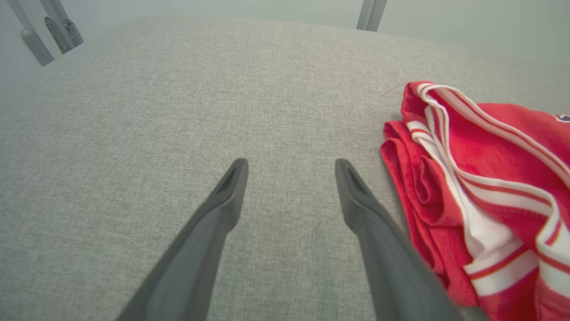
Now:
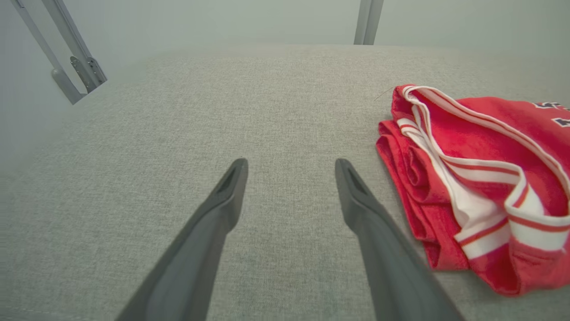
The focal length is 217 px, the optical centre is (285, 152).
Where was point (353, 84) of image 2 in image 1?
[357, 74]
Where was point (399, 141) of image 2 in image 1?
[408, 148]
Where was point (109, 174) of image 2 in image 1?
[59, 162]
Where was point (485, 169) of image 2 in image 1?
[506, 191]
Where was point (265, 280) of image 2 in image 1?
[239, 310]
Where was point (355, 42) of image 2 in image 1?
[358, 26]
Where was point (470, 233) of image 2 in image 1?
[484, 266]
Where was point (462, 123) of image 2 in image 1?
[479, 132]
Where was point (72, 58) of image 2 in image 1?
[46, 18]
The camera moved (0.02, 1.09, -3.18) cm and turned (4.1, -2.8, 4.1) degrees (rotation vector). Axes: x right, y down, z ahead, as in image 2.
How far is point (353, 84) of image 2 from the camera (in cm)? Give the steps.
Same point in image 1: (357, 74)
Lens distortion: small
Without the rotation = (357, 74) rotated by (-4.1, 2.8, -4.1) degrees = (362, 85)
Disparity in x = 362 - 353 = 9 px, too small to triangulate
Depth by eye ≈ 28.6 cm
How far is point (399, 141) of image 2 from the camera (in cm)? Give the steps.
Same point in image 1: (408, 148)
Lens distortion: small
Without the rotation = (408, 148) rotated by (-4.1, 2.8, -4.1) degrees = (422, 154)
Disparity in x = 422 - 399 = 23 px
Pixels from centre = 422 - 285 = 137 px
Depth = (focal length · move right - pixels from centre · move ahead) / disparity = (217 · 0.02 - 137 · (-3.18)) / 23 = (4.34 - (-435.66)) / 23 = 440 / 23 = 19.1 cm
